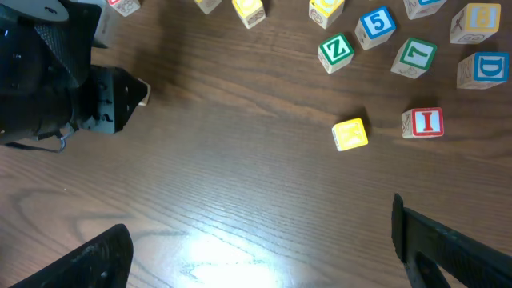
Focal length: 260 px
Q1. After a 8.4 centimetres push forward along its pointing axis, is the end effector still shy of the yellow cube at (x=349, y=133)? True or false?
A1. true

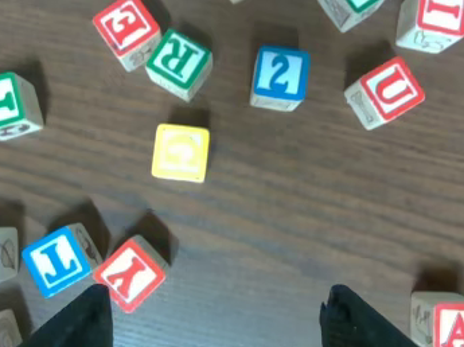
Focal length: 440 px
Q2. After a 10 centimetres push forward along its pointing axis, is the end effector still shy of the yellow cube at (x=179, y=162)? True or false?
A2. true

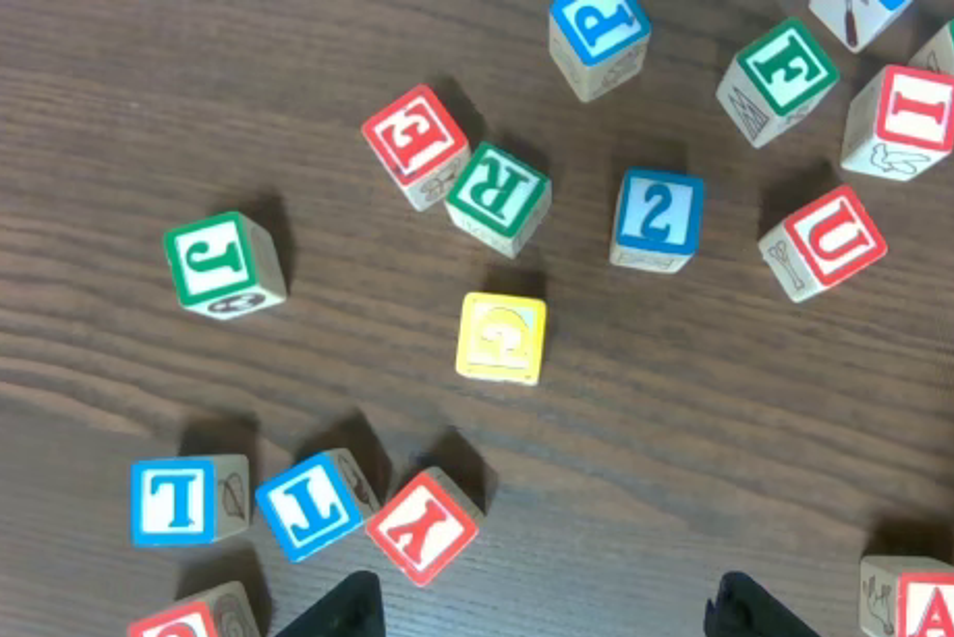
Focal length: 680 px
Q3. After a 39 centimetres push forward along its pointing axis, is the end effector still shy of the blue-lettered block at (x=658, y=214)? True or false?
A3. false

